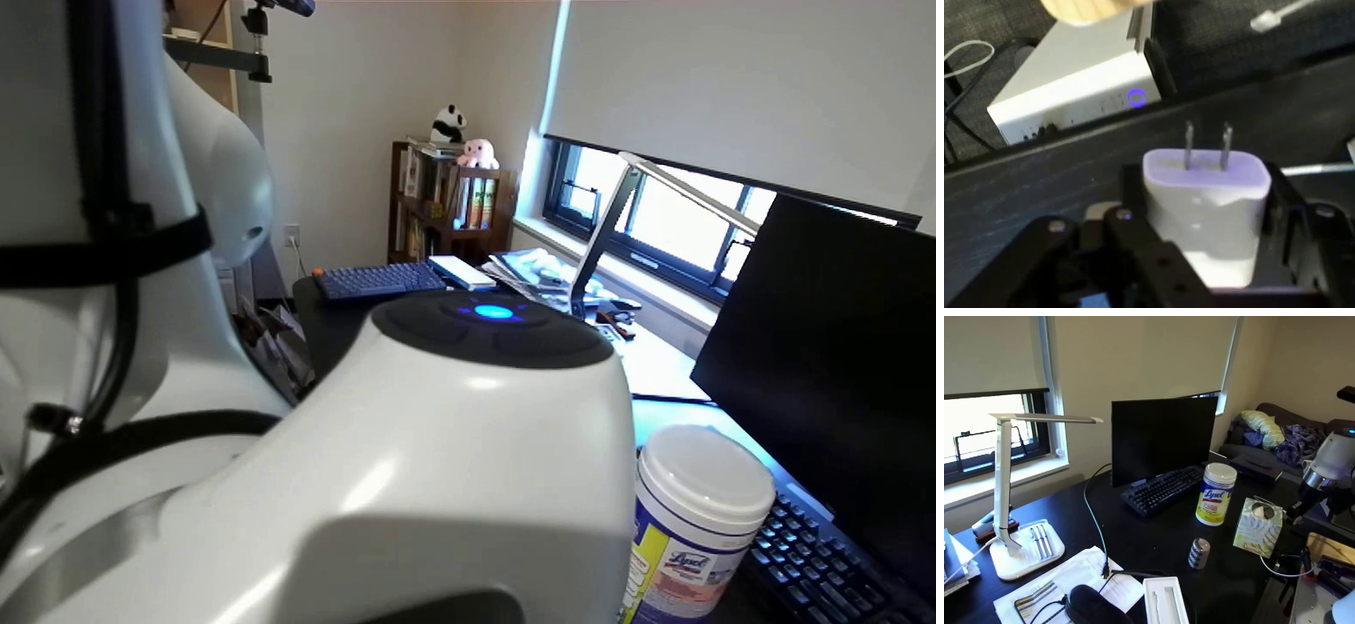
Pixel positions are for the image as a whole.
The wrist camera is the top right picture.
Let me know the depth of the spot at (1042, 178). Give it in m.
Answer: 0.253 m.
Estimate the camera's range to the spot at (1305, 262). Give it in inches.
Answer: 5.0 in.
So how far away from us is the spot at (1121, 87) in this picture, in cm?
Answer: 50.8 cm.
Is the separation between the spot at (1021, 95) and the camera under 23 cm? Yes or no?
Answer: No.
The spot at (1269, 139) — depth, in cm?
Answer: 23.5 cm.
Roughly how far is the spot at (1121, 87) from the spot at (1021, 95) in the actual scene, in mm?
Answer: 123 mm.
